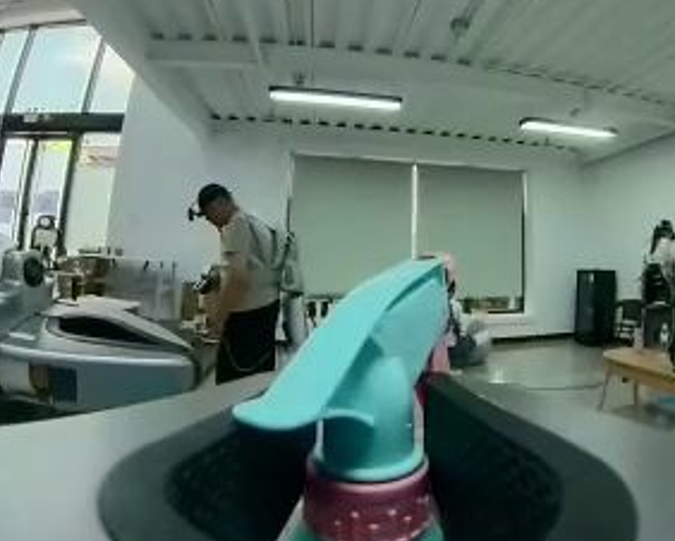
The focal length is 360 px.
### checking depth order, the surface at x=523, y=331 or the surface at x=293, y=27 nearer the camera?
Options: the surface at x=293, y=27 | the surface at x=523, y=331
the surface at x=293, y=27

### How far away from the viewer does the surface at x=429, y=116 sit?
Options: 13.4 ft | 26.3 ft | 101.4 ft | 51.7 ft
13.4 ft

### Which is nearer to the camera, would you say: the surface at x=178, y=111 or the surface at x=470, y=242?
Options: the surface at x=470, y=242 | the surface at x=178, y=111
the surface at x=178, y=111

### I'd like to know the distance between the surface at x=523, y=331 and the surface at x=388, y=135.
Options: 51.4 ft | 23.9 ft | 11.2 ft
11.2 ft

